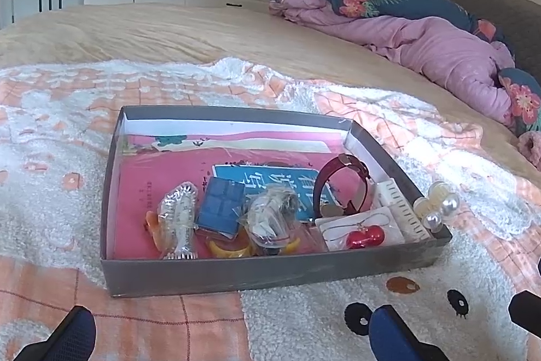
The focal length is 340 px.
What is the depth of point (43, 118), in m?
0.387
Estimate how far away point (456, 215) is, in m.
0.344
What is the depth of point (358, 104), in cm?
53.2
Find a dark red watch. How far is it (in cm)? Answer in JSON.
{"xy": [343, 182], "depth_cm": 37.0}
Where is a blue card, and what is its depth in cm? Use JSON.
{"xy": [221, 212], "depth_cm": 24.3}
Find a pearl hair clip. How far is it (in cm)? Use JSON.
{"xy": [442, 204], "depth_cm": 26.5}
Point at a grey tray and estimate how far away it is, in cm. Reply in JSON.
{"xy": [275, 272], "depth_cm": 23.3}
